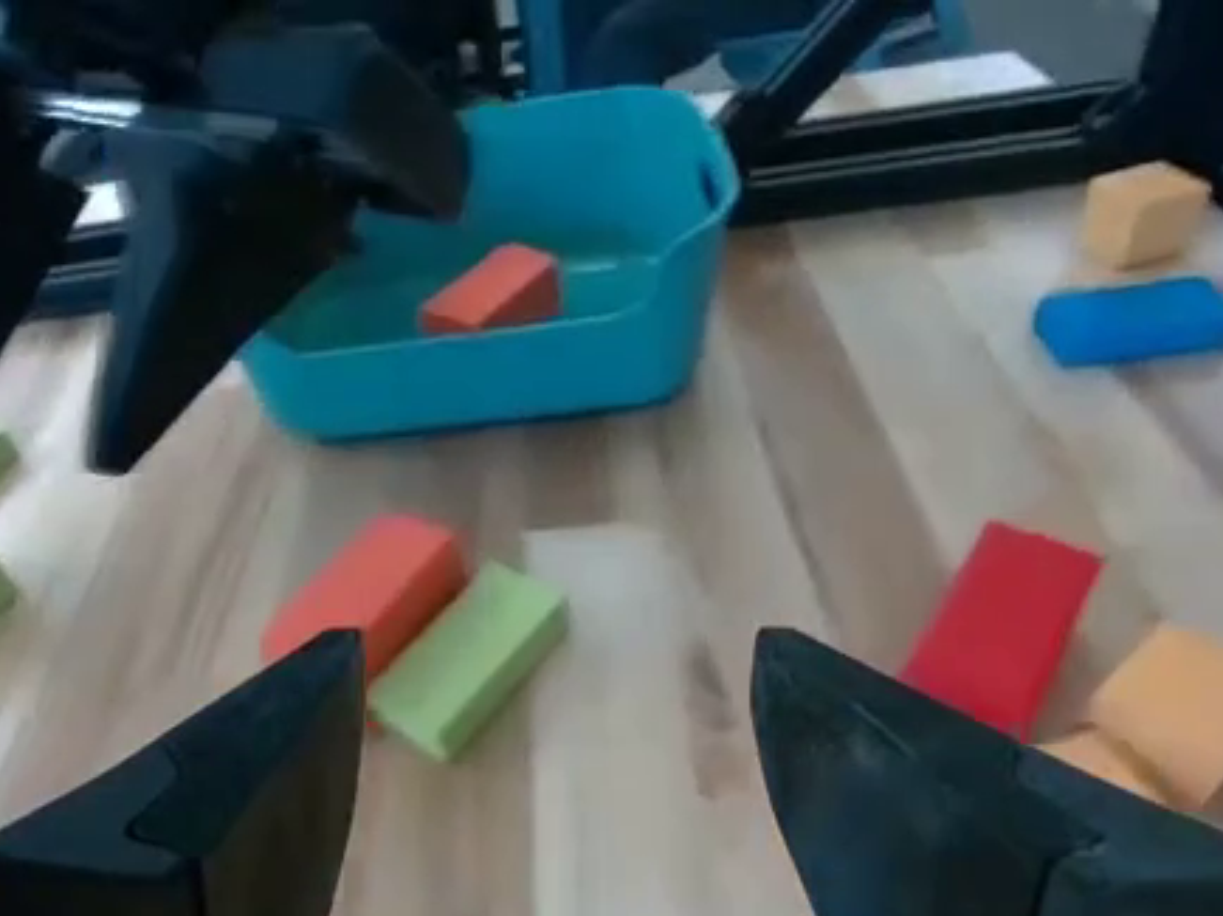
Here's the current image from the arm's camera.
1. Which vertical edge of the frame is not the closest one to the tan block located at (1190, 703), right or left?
Left
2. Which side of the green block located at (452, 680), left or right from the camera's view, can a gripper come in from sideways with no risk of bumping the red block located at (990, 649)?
Left
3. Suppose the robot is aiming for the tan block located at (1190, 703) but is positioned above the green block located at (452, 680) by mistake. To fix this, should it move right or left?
Right
